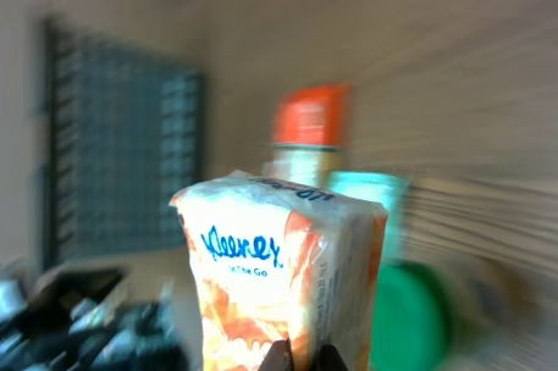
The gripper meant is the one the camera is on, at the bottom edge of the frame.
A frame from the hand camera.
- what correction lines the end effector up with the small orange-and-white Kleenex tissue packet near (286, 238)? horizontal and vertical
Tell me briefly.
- 0.5 cm left and 3.1 cm up.
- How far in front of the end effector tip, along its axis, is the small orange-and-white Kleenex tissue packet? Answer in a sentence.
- The small orange-and-white Kleenex tissue packet is 0.5 cm ahead.
